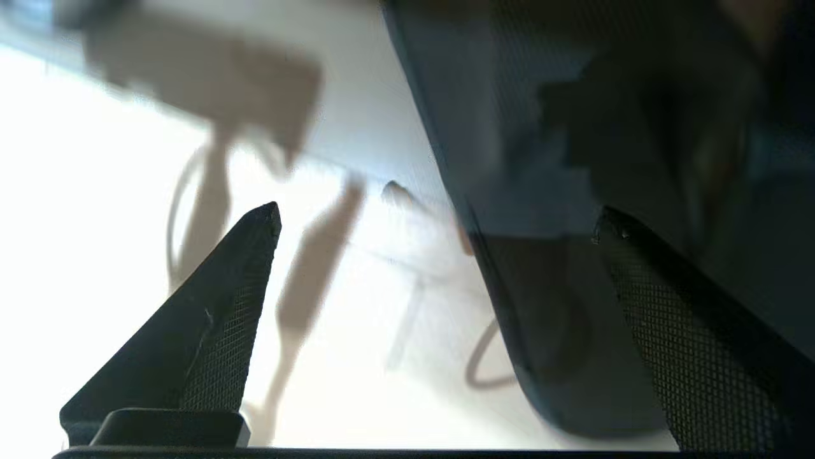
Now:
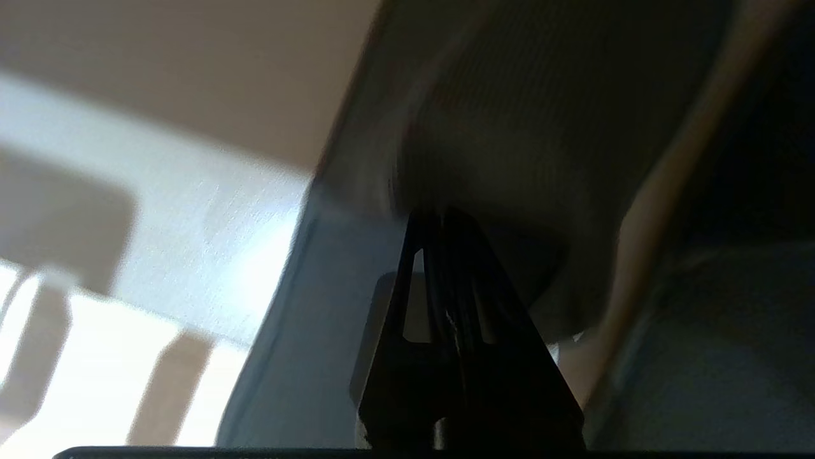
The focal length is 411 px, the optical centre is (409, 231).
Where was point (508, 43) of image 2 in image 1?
out of view
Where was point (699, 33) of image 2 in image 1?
out of view
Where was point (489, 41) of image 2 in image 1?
out of view
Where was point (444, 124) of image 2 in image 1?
out of view
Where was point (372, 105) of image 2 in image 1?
out of view
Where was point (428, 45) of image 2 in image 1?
out of view
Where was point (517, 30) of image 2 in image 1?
out of view
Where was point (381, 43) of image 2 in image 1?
out of view
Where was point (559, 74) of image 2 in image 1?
out of view
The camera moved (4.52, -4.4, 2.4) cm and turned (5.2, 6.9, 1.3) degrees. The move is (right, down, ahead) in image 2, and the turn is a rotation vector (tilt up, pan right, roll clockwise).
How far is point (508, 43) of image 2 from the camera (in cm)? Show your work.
Same point in image 1: out of view, so can't triangulate
Depth ≈ 12.4 cm
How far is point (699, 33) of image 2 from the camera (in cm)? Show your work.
Same point in image 1: out of view, so can't triangulate
Depth ≈ 12.5 cm
